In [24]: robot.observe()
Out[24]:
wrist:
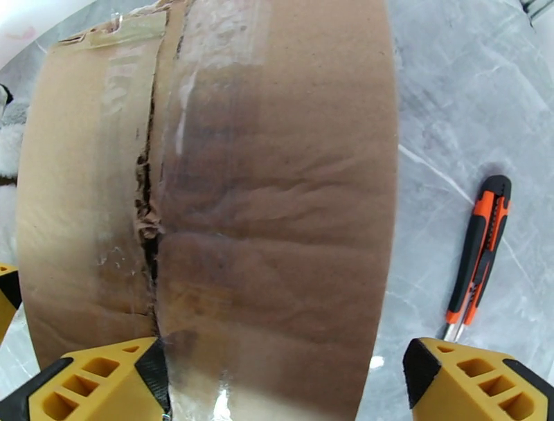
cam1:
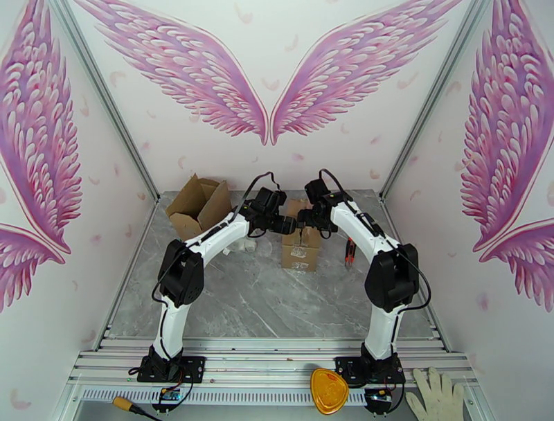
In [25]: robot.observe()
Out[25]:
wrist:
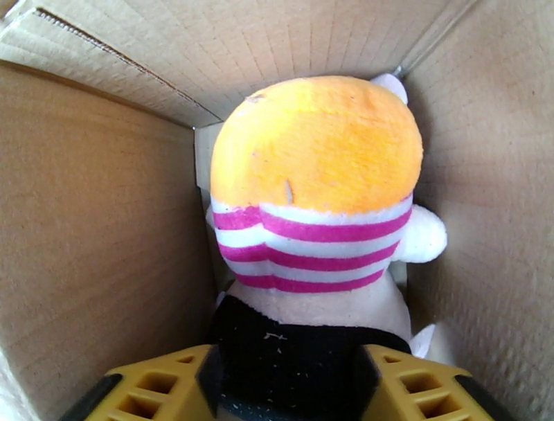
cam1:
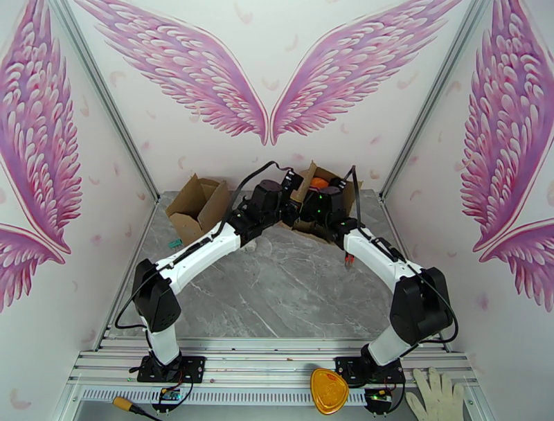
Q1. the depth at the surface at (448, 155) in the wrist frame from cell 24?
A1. approximately 22.5 centimeters

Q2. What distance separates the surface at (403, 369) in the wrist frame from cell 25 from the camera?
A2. approximately 6.8 centimeters

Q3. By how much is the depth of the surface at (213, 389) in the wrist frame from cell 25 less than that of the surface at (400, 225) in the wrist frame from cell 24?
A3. 14.8 centimeters

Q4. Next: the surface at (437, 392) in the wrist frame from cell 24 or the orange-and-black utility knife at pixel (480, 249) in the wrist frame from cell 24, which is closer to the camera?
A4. the surface at (437, 392) in the wrist frame from cell 24

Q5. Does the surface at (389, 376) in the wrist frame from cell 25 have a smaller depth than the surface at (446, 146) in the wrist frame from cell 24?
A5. yes

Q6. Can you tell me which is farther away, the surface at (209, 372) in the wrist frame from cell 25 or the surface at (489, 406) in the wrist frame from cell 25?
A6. the surface at (209, 372) in the wrist frame from cell 25

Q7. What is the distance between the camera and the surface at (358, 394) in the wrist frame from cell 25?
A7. approximately 8.2 centimeters

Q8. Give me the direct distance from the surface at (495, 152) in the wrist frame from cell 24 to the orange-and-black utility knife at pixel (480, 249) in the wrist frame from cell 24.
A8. approximately 9.8 centimeters

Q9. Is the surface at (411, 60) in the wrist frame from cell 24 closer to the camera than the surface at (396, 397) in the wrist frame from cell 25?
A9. no

